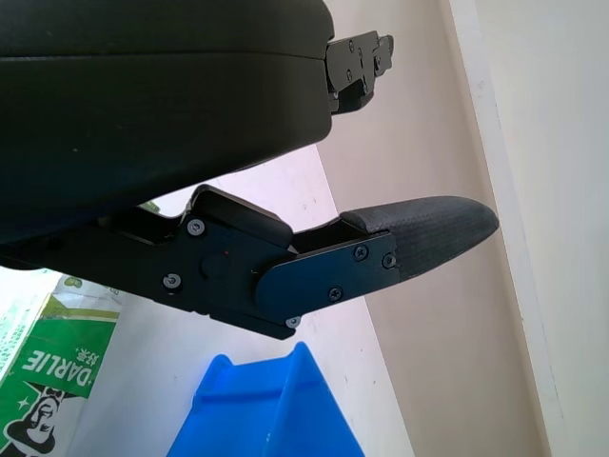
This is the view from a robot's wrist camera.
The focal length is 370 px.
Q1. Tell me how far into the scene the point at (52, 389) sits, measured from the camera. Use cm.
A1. It's roughly 12.9cm from the lens.

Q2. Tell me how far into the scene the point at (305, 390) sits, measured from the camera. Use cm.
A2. It's roughly 24.6cm from the lens.

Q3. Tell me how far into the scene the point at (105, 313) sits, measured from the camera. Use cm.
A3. It's roughly 15.3cm from the lens.

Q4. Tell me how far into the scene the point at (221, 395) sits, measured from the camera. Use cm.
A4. It's roughly 21.7cm from the lens.

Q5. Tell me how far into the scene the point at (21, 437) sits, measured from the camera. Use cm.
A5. It's roughly 11.8cm from the lens.

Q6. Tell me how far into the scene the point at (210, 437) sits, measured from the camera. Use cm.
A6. It's roughly 19.8cm from the lens.

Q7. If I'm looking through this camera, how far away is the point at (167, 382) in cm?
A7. Roughly 20.9cm.

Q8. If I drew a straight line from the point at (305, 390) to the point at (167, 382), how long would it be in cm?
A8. Roughly 8.9cm.

